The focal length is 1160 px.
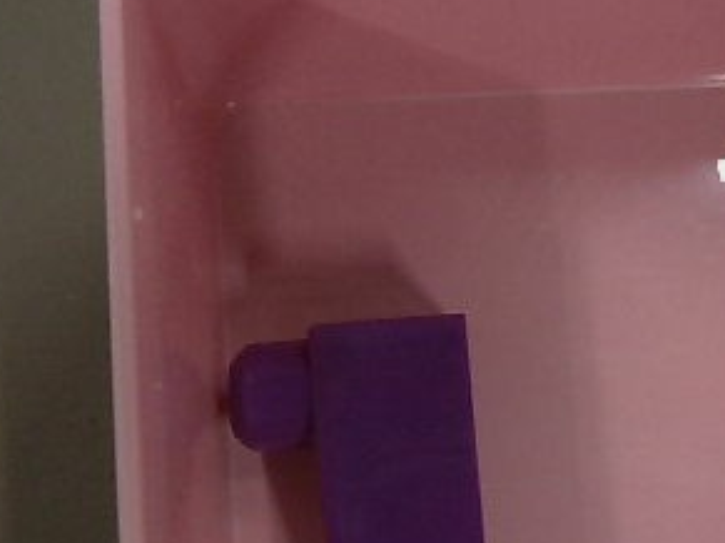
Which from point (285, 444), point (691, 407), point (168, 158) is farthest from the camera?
point (691, 407)

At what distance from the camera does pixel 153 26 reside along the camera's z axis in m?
0.242

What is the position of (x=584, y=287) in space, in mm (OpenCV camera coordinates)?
(61, 4, 314)

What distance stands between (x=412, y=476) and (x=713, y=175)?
0.124m

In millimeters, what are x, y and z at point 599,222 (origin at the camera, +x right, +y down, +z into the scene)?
(65, -13, 317)

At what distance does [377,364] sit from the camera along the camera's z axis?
0.908 feet

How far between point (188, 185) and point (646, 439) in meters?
0.138

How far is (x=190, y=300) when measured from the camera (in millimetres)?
268

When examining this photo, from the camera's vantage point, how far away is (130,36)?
224 mm

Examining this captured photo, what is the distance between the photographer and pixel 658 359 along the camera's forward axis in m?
0.312

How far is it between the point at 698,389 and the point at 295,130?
13.1 centimetres

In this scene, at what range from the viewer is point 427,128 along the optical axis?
1.052 feet

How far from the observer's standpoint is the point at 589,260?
315 mm

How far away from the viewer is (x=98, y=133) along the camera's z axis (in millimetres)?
320

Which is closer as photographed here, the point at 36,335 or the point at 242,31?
the point at 242,31

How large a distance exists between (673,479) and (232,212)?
13.8 centimetres

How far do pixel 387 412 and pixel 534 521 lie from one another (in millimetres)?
59

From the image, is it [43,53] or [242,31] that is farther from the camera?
[43,53]

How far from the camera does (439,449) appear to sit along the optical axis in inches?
10.80

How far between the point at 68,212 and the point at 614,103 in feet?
0.503

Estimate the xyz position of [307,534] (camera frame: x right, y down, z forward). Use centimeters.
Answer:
(-1.4, 6.7, 30.3)

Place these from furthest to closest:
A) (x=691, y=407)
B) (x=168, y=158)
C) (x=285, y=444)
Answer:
1. (x=691, y=407)
2. (x=285, y=444)
3. (x=168, y=158)

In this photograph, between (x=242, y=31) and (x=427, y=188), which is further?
(x=427, y=188)
